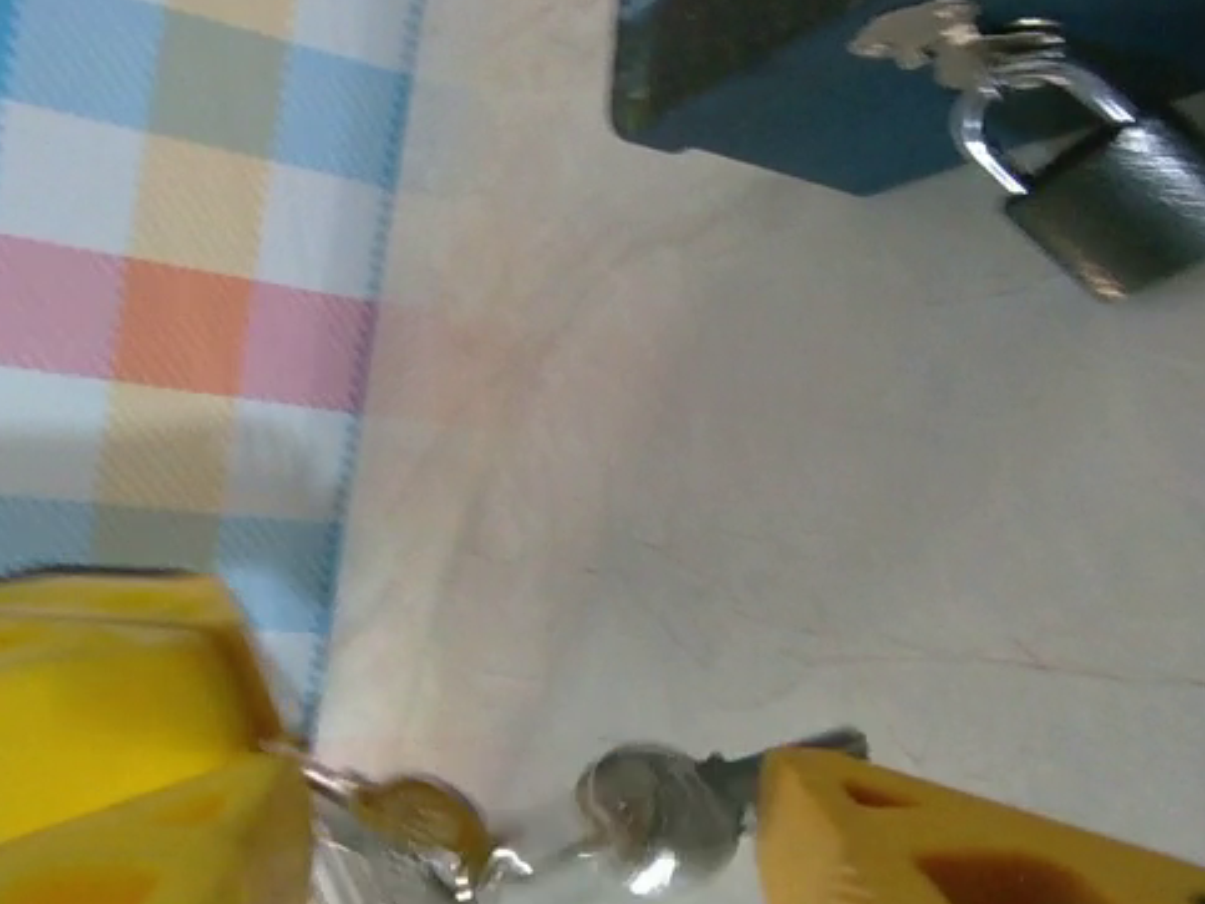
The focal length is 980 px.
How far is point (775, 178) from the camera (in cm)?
29.6
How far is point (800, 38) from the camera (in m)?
0.175
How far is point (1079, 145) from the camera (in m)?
0.175
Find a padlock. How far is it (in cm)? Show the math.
Position in the image: (1144, 197)
Endpoints: (993, 69), (1198, 262)
Apparent span = sqrt((1198 - 993)^2 + (262 - 69)^2) = 282 px
Physical span: about 4.9 cm
Distance = focal length * physical span / apparent span = 980 * 4.9 / 282 = 17.0 cm
